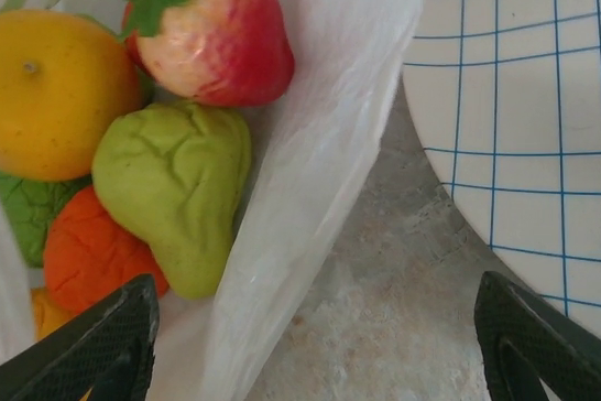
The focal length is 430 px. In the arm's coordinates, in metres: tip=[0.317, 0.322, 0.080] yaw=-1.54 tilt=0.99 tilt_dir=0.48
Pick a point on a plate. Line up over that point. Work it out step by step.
Plate: pixel (547, 73)
Where the gripper would land: (429, 305)
Gap right in the image ~ 0.051 m
Gap up in the image ~ 0.072 m
Image right, in the arm's axes = (cos(yaw), sin(yaw)) = (cos(-1.54), sin(-1.54)) = (0.031, -1.000)
Image up, in the arm's axes = (-sin(yaw), cos(yaw)) = (1.000, 0.031)
Move = gap right * image right + gap up * image up = 0.051 * (0.031, -1.000) + 0.072 * (1.000, 0.031) = (0.074, -0.049) m
New position = tip + move = (0.317, 0.322) + (0.074, -0.049) = (0.391, 0.273) m
Distance to move = sqrt(0.074**2 + (-0.049)**2) = 0.089 m
Lined up before the move (within 0.02 m)? 0.089 >= 0.02, so no
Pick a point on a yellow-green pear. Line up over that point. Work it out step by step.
Yellow-green pear: pixel (178, 188)
Where the gripper would land: (429, 305)
Gap right in the image ~ -0.080 m
Gap up in the image ~ 0.043 m
Image right, in the arm's axes = (cos(yaw), sin(yaw)) = (cos(-1.54), sin(-1.54)) = (0.031, -1.000)
Image up, in the arm's axes = (-sin(yaw), cos(yaw)) = (1.000, 0.031)
Move = gap right * image right + gap up * image up = -0.080 * (0.031, -1.000) + 0.043 * (1.000, 0.031) = (0.041, 0.081) m
New position = tip + move = (0.317, 0.322) + (0.041, 0.081) = (0.358, 0.403) m
Distance to move = sqrt(0.041**2 + 0.081**2) = 0.091 m
Lined up before the move (within 0.02 m)? 0.091 >= 0.02, so no
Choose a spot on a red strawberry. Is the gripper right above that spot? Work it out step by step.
Red strawberry: pixel (215, 23)
Where the gripper would land: (429, 305)
Gap right in the image ~ -0.035 m
Gap up in the image ~ 0.085 m
Image right, in the arm's axes = (cos(yaw), sin(yaw)) = (cos(-1.54), sin(-1.54)) = (0.031, -1.000)
Image up, in the arm's axes = (-sin(yaw), cos(yaw)) = (1.000, 0.031)
Move = gap right * image right + gap up * image up = -0.035 * (0.031, -1.000) + 0.085 * (1.000, 0.031) = (0.084, 0.038) m
New position = tip + move = (0.317, 0.322) + (0.084, 0.038) = (0.401, 0.360) m
Distance to move = sqrt(0.084**2 + 0.038**2) = 0.092 m
Lined up (within 0.02 m)? 0.092 >= 0.02, so no
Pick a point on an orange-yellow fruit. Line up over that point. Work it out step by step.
Orange-yellow fruit: pixel (35, 89)
Where the gripper would land: (429, 305)
Gap right in the image ~ -0.117 m
Gap up in the image ~ 0.079 m
Image right, in the arm's axes = (cos(yaw), sin(yaw)) = (cos(-1.54), sin(-1.54)) = (0.031, -1.000)
Image up, in the arm's axes = (-sin(yaw), cos(yaw)) = (1.000, 0.031)
Move = gap right * image right + gap up * image up = -0.117 * (0.031, -1.000) + 0.079 * (1.000, 0.031) = (0.075, 0.119) m
New position = tip + move = (0.317, 0.322) + (0.075, 0.119) = (0.392, 0.441) m
Distance to move = sqrt(0.075**2 + 0.119**2) = 0.141 m
Lined up before the move (within 0.02 m)? 0.141 >= 0.02, so no
